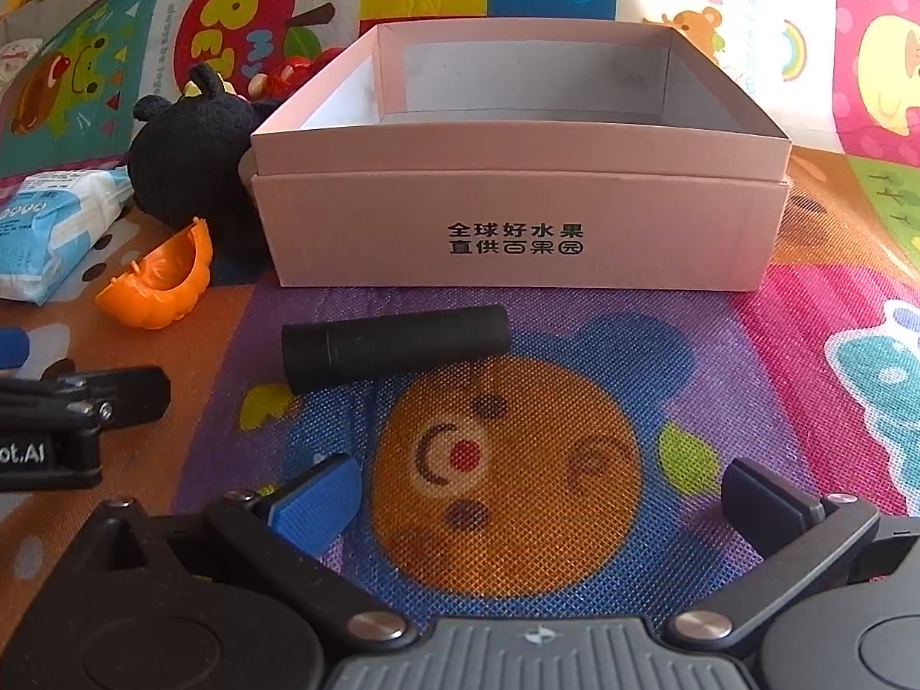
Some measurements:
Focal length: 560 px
### Is a leftward move in the image the correct choice for getting from the black cylinder seen at (340, 352) to the black plush toy?
Yes

### If columns are counted from the image's left edge, is the black cylinder seen at (340, 352)'s column number minus the black plush toy's positive or negative?
Positive

